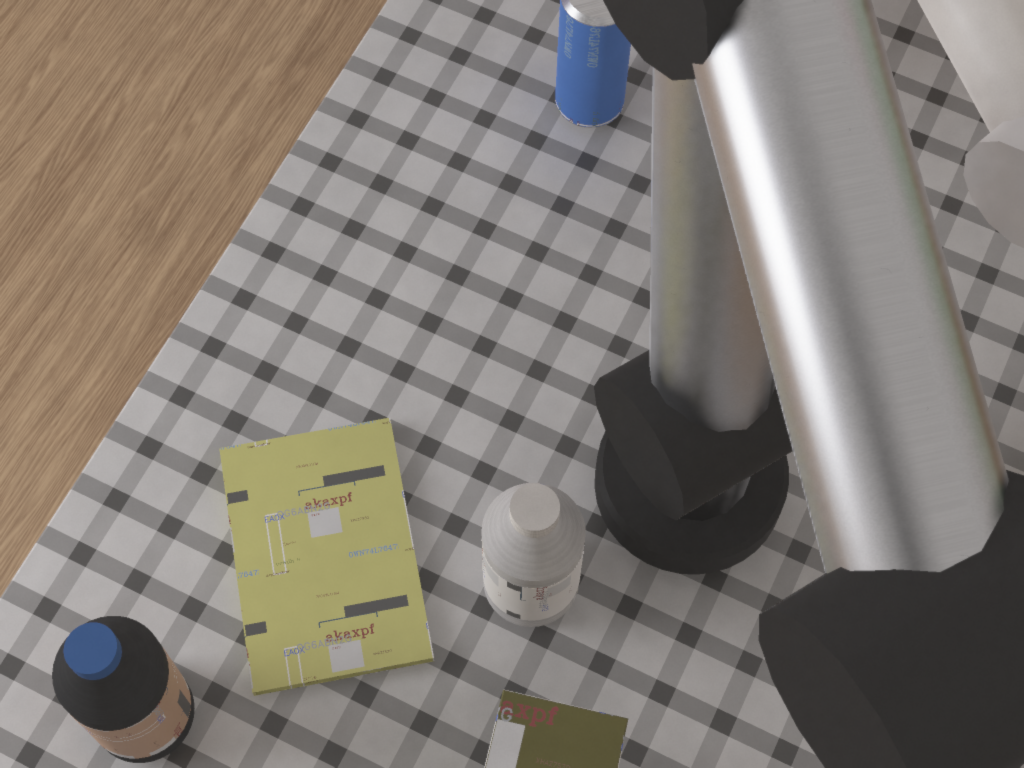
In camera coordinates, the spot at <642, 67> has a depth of 1283 mm.
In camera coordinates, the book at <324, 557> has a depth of 1105 mm.
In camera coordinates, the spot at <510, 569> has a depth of 1006 mm.
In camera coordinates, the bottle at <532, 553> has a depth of 996 mm.
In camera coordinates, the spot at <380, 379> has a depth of 1171 mm.
